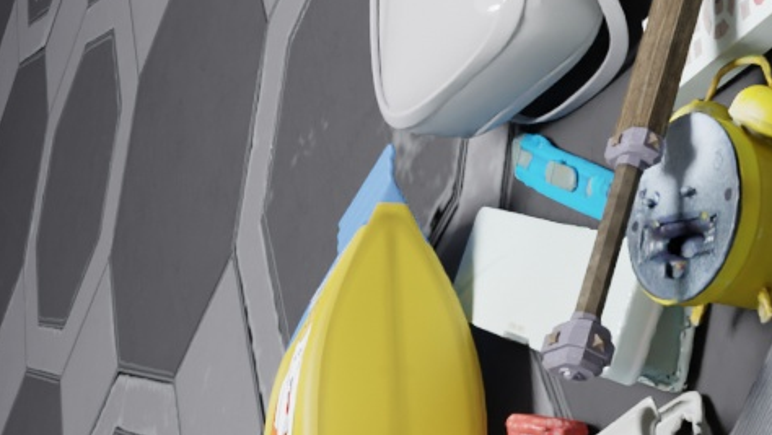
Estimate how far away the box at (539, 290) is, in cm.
76.0
